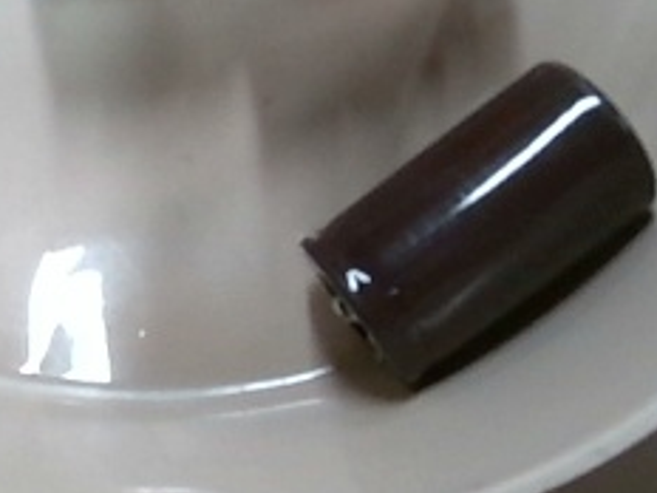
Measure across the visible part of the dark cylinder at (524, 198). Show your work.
Real size ~ 5.5 cm
Edge pixels: (357, 326), (625, 122)
Size in pixels = sqrt((625 - 357)**2 + (326 - 122)**2) = 337 px
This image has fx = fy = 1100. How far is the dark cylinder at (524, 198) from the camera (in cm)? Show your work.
Distance from the camera = focal length * real size / size in pixels = 1100 * 5.5 / 337 = 18.0 cm
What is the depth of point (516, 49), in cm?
20.2
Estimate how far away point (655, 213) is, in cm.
18.9
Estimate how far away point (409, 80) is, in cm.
20.4
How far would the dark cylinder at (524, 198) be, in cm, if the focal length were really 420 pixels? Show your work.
Distance from the camera = focal length * real size / size in pixels = 420 * 5.5 / 337 = 6.9 cm
